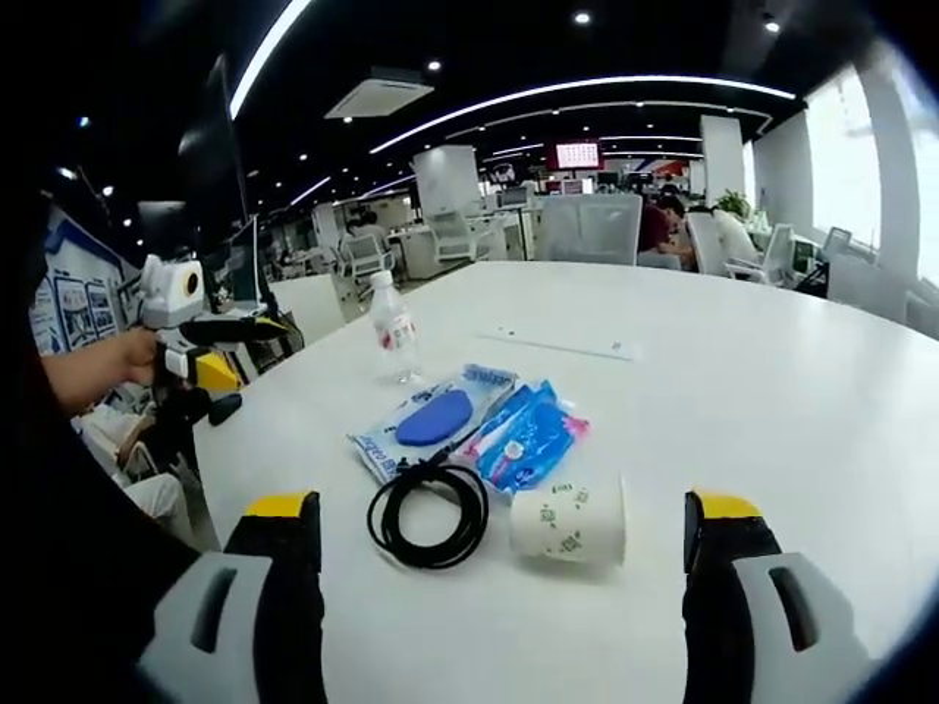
**Quick check: is the blue packet near (x=539, y=436) more than 1 in wide? Reply YES or NO.**
YES

**Direction check: does moving the white cap near (x=379, y=279) to the blue packet near (x=539, y=436) mean going left or right in the image?**
right

**Depth relative to the camera, the paper cup near (x=572, y=521) vs the white cap near (x=379, y=279): closer or farther?**
closer

**Horizontally, relative to the white cap near (x=379, y=279), is the paper cup near (x=572, y=521) left or right in the picture?**
right

**Hey, the place where the blue packet near (x=539, y=436) is: how would the thin white strip near (x=442, y=118) have to move to get there, in the camera's left/right, up/down and forward/back? [inches]**
33.9 in right, 147.2 in down and 131.0 in back

**Which way does the white cap near (x=379, y=279) have to go in the picture to reach the paper cup near (x=572, y=521)? Up or down?**
down

